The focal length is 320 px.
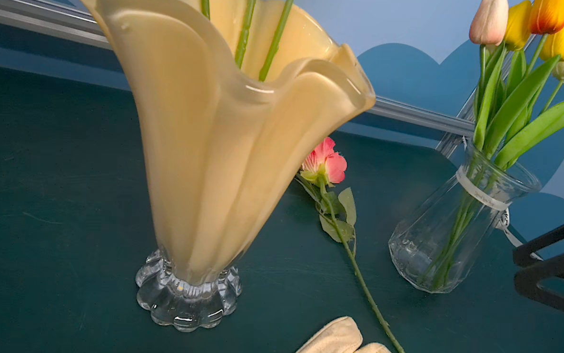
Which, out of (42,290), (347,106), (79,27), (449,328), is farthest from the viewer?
(79,27)

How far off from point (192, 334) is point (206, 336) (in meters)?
0.011

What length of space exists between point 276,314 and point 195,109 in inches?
8.24

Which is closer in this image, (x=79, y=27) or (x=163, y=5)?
(x=163, y=5)

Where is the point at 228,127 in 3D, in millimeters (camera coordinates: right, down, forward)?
(-23, -20, 153)

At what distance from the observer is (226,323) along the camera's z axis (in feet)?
0.914

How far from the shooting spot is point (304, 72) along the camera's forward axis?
0.467ft

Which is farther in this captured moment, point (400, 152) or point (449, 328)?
point (400, 152)

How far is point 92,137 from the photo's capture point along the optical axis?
395 millimetres

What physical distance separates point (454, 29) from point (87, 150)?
0.700 metres

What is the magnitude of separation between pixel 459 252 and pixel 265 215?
275 millimetres

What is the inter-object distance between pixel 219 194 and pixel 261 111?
62mm

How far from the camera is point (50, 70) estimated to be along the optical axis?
47.8 cm

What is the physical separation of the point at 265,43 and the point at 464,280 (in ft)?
1.337

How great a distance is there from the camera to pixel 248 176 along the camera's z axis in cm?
18.2

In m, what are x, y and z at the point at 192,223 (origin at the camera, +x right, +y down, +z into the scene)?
(-0.054, 0.028, 0.207)

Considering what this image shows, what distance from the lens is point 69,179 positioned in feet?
1.123

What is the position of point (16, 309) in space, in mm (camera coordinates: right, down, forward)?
(-184, 88, 245)

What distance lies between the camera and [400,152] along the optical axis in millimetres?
663

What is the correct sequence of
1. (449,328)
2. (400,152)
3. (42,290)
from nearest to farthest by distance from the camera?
1. (42,290)
2. (449,328)
3. (400,152)

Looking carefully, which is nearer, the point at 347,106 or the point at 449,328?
the point at 347,106

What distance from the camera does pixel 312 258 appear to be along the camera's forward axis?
364mm

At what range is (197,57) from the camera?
142 mm
